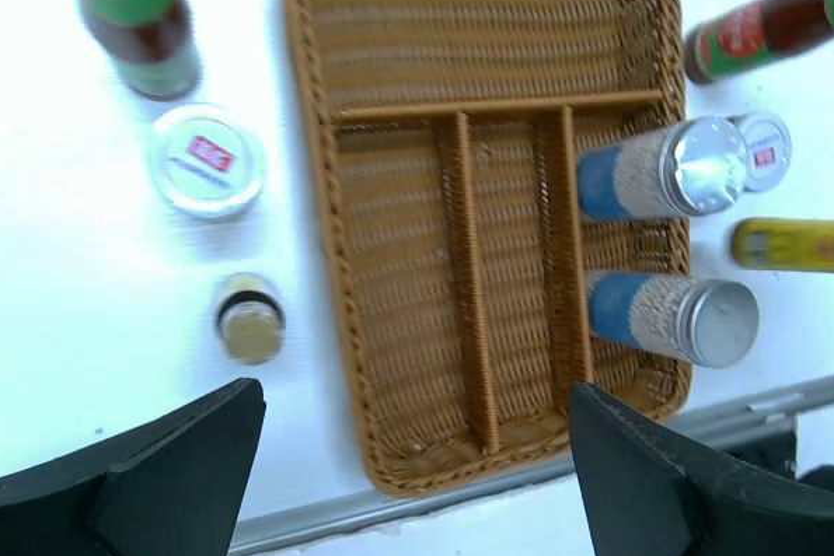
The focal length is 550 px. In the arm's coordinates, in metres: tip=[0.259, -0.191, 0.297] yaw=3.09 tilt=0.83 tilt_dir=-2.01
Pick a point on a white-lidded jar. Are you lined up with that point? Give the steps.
White-lidded jar: pixel (205, 154)
Going straight down, the gripper lands at: (284, 305)
Offset right in the image: about -0.050 m
Offset up in the image: about 0.091 m
Image right, in the arm's axes = (cos(yaw), sin(yaw)) = (cos(3.09), sin(3.09)) = (-0.999, 0.052)
Image up, in the arm's axes = (-sin(yaw), cos(yaw)) = (-0.052, -0.999)
Move = offset right * image right + offset up * image up = -0.050 * (-0.999, 0.052) + 0.091 * (-0.052, -0.999) = (0.045, -0.094) m
New position = tip + move = (0.259, -0.191) + (0.045, -0.094) = (0.304, -0.285) m
Distance to move = sqrt(0.045^2 + (-0.094)^2) = 0.104 m
Lined up (within 0.02 m)? 0.104 >= 0.02, so no
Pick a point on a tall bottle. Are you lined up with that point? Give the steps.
Tall bottle: pixel (784, 24)
Going straight down, the gripper lands at: (284, 305)
Offset right in the image: about 0.355 m
Offset up in the image: about 0.209 m
Image right, in the arm's axes = (cos(yaw), sin(yaw)) = (cos(3.09), sin(3.09)) = (-0.999, 0.052)
Image up, in the arm's axes = (-sin(yaw), cos(yaw)) = (-0.052, -0.999)
Move = offset right * image right + offset up * image up = 0.355 * (-0.999, 0.052) + 0.209 * (-0.052, -0.999) = (-0.366, -0.190) m
New position = tip + move = (0.259, -0.191) + (-0.366, -0.190) = (-0.107, -0.381) m
Distance to move = sqrt((-0.366)^2 + (-0.190)^2) = 0.412 m
Lined up (within 0.02 m)? 0.412 >= 0.02, so no
